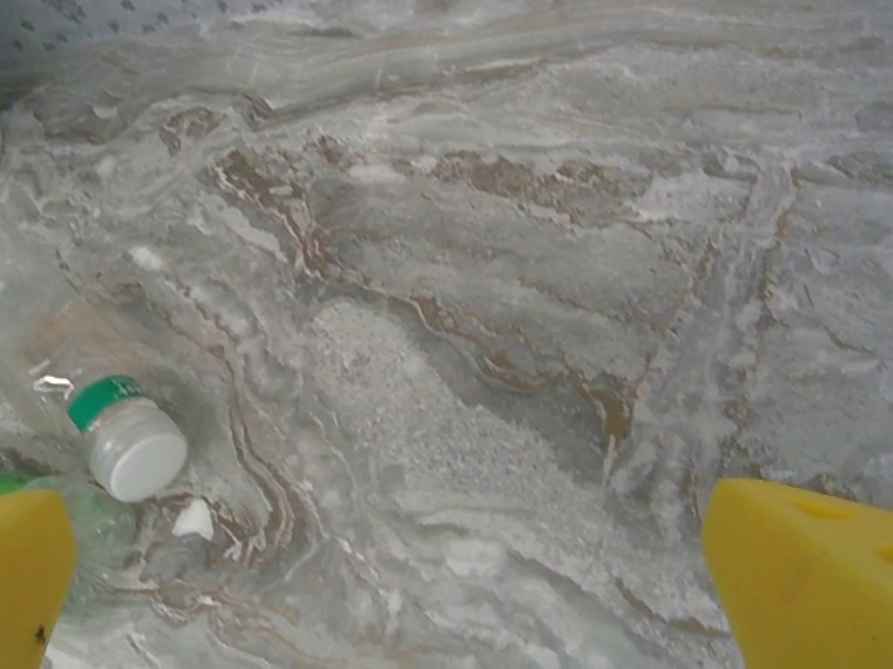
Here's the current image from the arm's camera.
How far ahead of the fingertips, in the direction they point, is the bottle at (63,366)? roughly 25.0 centimetres
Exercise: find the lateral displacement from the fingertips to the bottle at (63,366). 18.6 centimetres to the left
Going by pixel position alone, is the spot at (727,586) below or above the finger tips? below
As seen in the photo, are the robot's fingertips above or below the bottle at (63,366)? below
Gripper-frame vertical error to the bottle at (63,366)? 14.0 centimetres down
